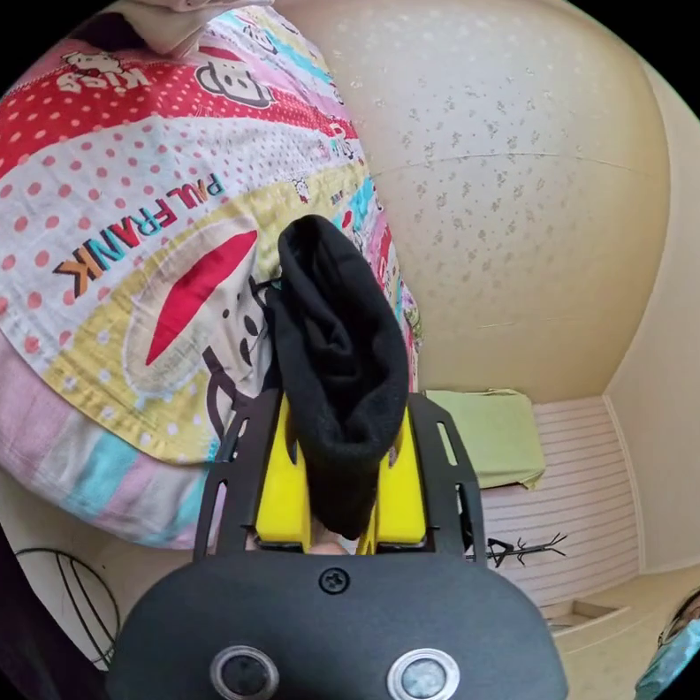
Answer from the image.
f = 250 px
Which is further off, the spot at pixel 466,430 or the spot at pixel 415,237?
the spot at pixel 466,430
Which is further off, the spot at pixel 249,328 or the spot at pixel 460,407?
the spot at pixel 460,407
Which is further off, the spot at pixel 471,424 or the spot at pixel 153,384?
the spot at pixel 471,424
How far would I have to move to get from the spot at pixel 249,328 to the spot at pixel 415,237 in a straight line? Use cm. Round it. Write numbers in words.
one hundred sixty-seven centimetres
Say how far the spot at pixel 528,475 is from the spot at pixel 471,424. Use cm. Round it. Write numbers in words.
eighty-three centimetres
